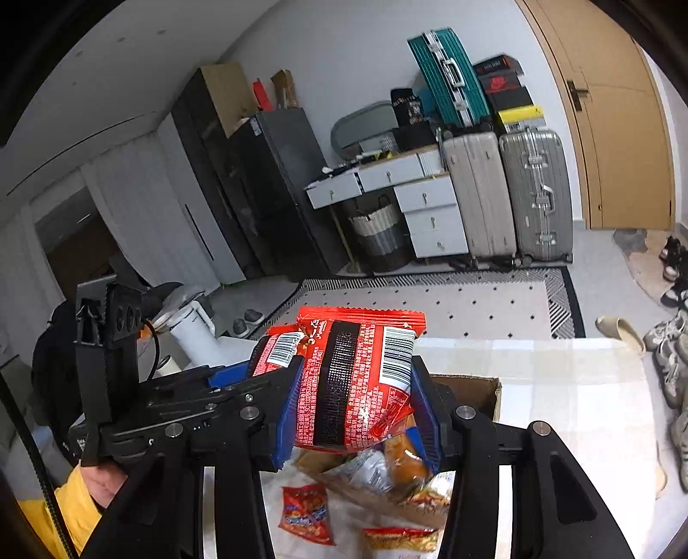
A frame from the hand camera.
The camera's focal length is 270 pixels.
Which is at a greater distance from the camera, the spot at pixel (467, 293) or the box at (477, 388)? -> spot at pixel (467, 293)
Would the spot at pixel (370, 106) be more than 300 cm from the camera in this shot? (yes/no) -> No.
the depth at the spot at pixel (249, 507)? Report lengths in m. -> 0.042
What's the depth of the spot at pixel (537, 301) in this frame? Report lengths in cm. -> 109.4
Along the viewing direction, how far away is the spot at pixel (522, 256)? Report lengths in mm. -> 1360
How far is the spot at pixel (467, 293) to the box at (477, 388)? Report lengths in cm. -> 123.3
